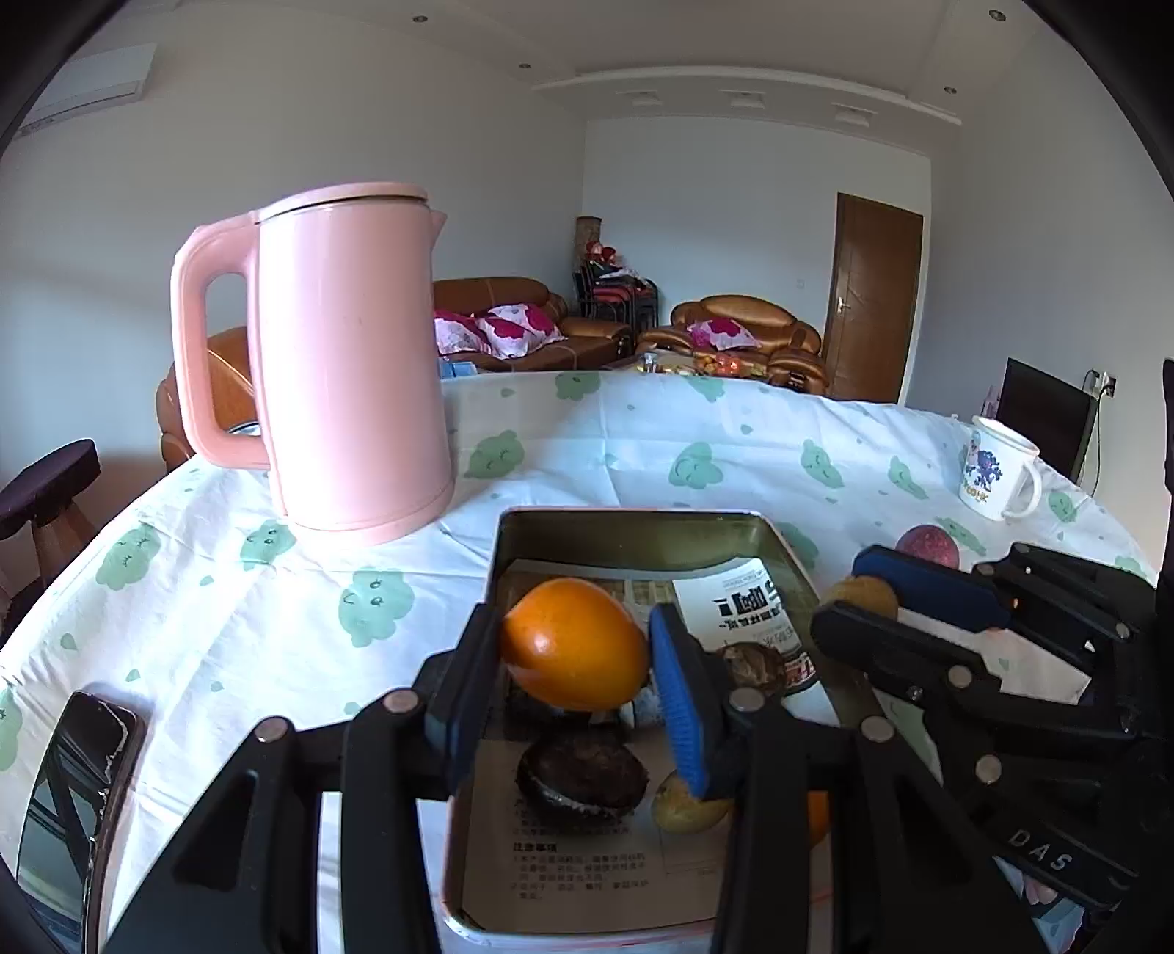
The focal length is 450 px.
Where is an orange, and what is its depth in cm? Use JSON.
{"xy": [572, 647], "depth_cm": 10.4}
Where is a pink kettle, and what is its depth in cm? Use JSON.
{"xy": [336, 266], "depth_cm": 20.1}
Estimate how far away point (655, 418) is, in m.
0.416
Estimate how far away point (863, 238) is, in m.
2.947
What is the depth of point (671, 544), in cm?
25.2
